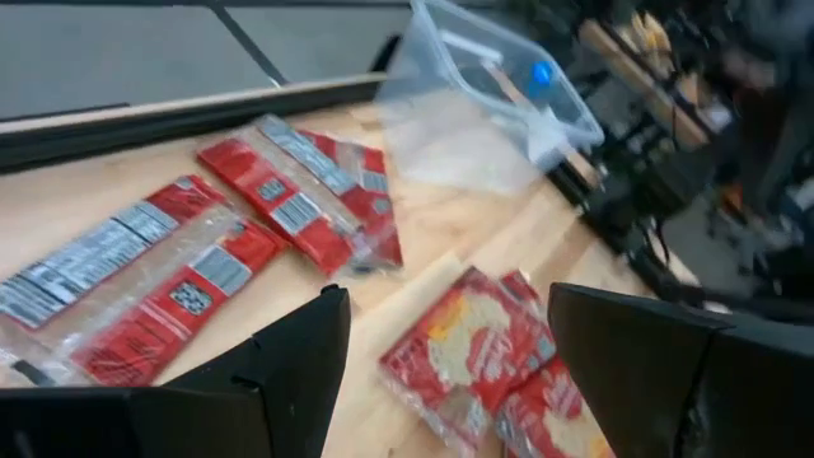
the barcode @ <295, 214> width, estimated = 4 cm
